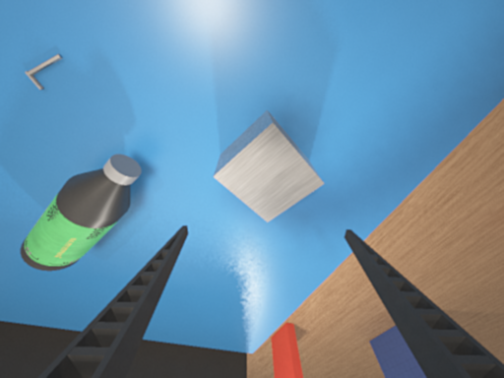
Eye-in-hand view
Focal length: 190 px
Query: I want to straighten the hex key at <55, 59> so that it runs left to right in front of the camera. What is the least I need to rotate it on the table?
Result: 21°
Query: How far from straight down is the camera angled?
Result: 32°
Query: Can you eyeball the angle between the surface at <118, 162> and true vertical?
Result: 0°
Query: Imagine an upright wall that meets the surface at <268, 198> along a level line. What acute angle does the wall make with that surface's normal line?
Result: 0°
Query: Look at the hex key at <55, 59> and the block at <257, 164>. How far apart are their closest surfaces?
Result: 0.163m
